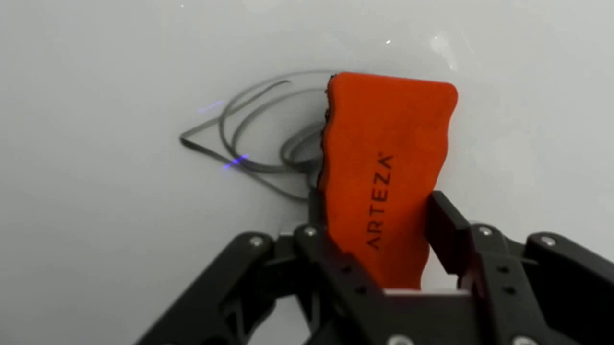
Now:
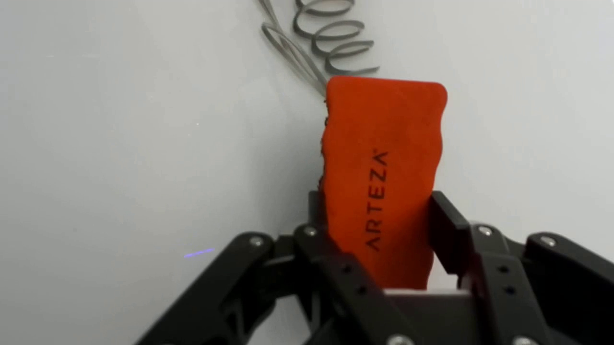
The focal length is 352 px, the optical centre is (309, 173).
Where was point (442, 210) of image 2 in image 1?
on the gripper
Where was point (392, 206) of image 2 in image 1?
moved
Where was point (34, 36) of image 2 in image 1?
out of view
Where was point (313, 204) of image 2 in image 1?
on the gripper
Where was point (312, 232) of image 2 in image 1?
on the gripper
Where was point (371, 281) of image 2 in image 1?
on the gripper
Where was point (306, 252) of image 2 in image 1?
on the gripper
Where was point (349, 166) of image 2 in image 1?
moved
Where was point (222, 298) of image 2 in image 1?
on the gripper
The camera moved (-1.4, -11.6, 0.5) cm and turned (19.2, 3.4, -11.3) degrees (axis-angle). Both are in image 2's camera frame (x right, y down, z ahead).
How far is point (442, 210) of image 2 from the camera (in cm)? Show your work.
Same point in image 1: it moves with the camera, so can't triangulate
Depth by eye ≈ 14.4 cm
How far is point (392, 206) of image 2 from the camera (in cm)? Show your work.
Same point in image 1: it moved, so can't triangulate
Depth by eye ≈ 15.3 cm
